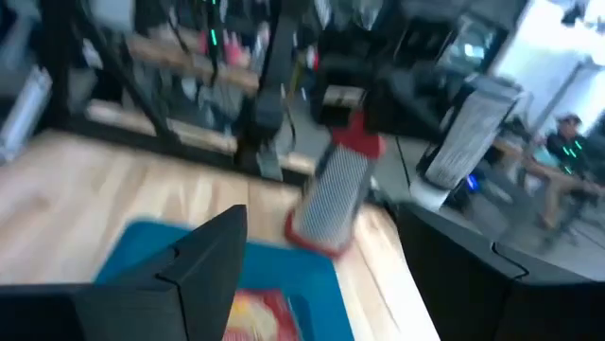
What's the distance to point x=165, y=141 from the camera position?
(A) 23.7 inches
(B) 38.0 inches
A
camera to point x=138, y=139 distance pls
(A) 90.2 inches
(B) 24.0 inches
(C) 12.4 inches
(D) 46.6 inches
B
Could you estimate how far point x=404, y=270 is from the camera?
(A) 8.6 inches
(B) 13.9 inches
(C) 22.3 inches
(D) 5.4 inches
C
